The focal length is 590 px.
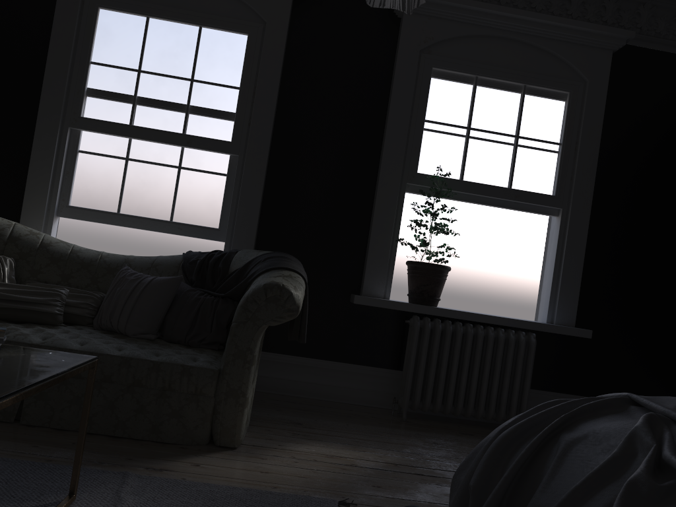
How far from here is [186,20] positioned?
4.78 m

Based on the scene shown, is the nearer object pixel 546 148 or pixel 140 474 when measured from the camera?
pixel 140 474

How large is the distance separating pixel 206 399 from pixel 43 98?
2982mm

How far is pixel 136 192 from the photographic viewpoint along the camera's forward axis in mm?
4801

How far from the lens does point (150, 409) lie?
3.17 metres

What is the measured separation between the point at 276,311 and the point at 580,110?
3.43m

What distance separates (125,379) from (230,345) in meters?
0.59

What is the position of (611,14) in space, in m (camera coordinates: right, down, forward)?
(2.39, -2.19, 5.12)

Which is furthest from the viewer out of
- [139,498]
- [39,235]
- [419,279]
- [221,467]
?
[419,279]

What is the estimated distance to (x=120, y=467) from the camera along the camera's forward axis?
106 inches

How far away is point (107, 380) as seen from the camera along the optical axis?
318 centimetres

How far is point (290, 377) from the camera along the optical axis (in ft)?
16.0

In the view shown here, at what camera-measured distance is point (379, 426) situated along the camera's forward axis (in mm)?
4256

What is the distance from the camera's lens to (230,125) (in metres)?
4.82

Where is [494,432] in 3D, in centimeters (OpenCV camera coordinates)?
(71, 76, 266)

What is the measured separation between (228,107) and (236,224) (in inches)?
38.5

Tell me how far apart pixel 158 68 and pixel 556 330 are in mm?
3891

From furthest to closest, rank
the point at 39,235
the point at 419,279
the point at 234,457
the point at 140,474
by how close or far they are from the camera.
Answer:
the point at 419,279
the point at 39,235
the point at 234,457
the point at 140,474

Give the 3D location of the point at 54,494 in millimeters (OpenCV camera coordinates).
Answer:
(-1108, 897, 2287)

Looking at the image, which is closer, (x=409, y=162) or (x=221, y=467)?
(x=221, y=467)

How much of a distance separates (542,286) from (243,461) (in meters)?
3.43

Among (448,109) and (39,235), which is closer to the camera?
(39,235)

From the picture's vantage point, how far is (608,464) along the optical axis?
1.87 metres
